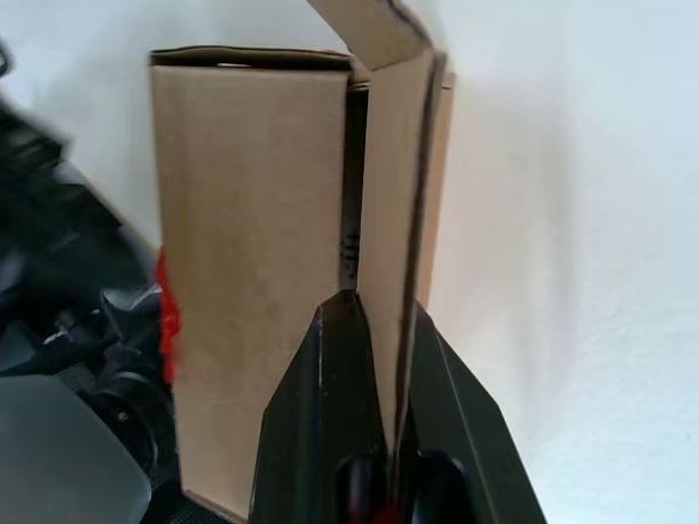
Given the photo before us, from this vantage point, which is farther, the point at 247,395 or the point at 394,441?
the point at 247,395

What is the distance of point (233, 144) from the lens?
0.104m

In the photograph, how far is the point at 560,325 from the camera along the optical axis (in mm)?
191

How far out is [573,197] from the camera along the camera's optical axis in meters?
0.175

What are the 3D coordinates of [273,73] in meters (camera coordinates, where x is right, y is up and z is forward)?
(-0.016, 0.039, 0.095)

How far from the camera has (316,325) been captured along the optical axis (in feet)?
0.255

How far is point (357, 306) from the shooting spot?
0.282 feet

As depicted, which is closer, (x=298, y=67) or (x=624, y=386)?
(x=298, y=67)

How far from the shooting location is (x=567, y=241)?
0.180 m

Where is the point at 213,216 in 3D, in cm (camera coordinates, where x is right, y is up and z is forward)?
(-3.3, 1.1, 11.2)

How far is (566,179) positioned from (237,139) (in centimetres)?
12.7

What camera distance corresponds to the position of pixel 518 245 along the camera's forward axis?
0.189 metres

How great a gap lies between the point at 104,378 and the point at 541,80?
31.4 centimetres

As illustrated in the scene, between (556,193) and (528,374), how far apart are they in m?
0.079

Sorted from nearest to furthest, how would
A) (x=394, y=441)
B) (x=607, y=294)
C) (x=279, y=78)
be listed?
(x=394, y=441)
(x=279, y=78)
(x=607, y=294)

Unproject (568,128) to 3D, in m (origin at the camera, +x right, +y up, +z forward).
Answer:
(0.079, 0.048, 0.168)

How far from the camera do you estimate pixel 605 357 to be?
0.615ft

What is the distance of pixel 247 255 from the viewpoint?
0.112 m

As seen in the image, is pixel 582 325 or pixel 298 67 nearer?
pixel 298 67

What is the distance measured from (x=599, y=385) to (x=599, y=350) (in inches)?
0.62

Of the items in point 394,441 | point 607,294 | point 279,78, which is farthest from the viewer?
point 607,294

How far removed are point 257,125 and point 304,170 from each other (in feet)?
0.046

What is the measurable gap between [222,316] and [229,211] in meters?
0.028
